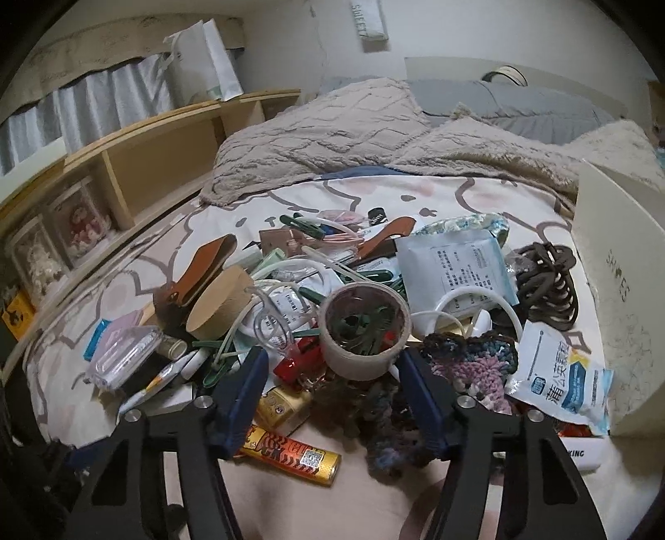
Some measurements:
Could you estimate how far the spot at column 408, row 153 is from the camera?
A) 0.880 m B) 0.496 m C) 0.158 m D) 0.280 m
B)

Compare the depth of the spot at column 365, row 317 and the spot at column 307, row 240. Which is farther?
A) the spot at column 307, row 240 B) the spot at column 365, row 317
A)

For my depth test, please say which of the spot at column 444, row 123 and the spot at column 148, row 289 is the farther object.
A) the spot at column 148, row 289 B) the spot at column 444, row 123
B)

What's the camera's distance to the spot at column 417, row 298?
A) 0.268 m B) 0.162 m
B)

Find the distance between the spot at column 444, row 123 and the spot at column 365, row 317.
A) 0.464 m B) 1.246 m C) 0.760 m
C)

